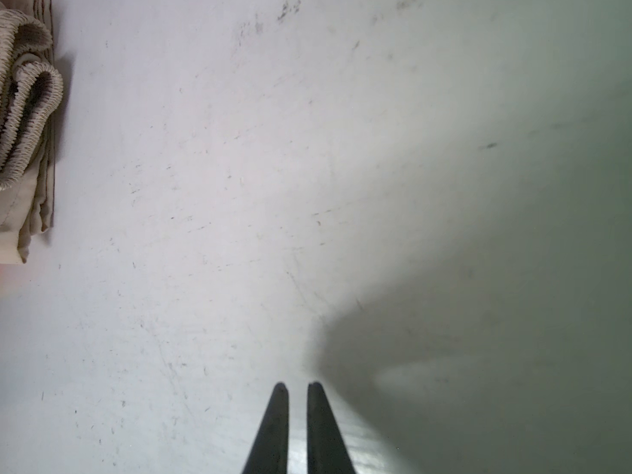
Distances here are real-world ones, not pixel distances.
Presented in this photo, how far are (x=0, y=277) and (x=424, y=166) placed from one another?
1.476 feet

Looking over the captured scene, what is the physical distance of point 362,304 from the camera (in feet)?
0.322

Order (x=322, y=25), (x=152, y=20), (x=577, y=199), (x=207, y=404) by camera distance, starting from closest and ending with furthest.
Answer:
(x=577, y=199) → (x=322, y=25) → (x=207, y=404) → (x=152, y=20)

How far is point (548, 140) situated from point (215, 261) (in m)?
0.123

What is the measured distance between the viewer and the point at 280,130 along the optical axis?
0.116 metres

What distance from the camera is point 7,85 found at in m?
0.219

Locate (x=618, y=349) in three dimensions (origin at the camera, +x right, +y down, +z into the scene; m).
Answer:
(0.067, 0.023, 0.069)

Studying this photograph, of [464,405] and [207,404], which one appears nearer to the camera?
[464,405]

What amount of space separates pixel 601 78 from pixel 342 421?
114mm

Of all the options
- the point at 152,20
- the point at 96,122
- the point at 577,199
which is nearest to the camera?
the point at 577,199

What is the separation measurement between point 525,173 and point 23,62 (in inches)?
13.58

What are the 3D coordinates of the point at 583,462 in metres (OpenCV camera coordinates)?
(0.061, 0.049, 0.072)

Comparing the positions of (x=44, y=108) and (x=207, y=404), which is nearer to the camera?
(x=207, y=404)

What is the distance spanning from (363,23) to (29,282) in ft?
1.123

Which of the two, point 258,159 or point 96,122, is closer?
point 258,159

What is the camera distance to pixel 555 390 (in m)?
0.074

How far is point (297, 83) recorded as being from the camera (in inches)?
4.48

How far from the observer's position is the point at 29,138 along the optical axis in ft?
0.727

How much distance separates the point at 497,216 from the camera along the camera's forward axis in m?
0.081

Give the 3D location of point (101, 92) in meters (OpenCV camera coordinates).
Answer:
(-0.156, -0.098, 0.198)

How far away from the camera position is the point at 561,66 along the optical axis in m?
0.076

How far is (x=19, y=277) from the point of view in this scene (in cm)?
27.1

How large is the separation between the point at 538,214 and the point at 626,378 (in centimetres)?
3.7
